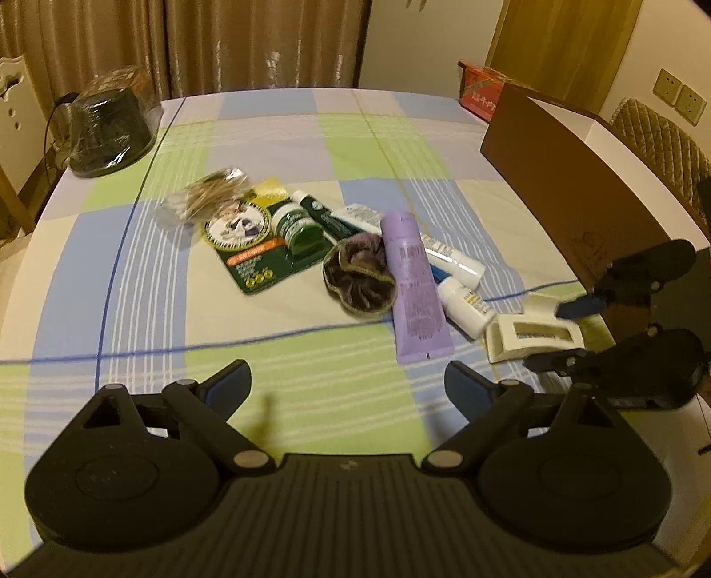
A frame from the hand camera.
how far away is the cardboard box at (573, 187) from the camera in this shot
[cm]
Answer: 28.1
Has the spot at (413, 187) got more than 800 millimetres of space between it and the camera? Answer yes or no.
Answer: No.
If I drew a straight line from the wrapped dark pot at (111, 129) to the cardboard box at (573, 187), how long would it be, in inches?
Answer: 20.1
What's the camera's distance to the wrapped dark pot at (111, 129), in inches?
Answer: 10.7
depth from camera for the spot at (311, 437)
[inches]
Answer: 7.0
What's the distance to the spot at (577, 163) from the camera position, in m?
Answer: 0.267
